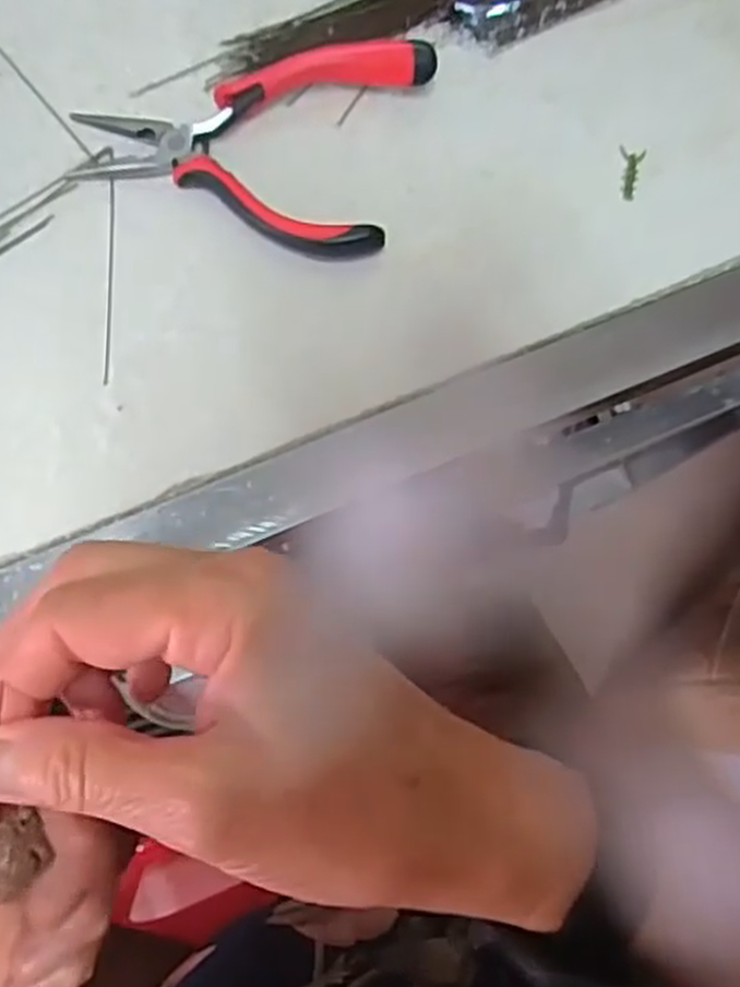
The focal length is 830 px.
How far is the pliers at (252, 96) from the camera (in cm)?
32.9
